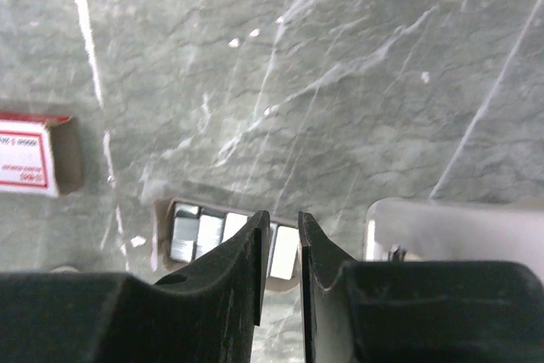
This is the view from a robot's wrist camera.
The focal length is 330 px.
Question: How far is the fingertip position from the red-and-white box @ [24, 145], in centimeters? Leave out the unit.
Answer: 12.8

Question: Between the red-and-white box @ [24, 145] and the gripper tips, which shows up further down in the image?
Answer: the gripper tips

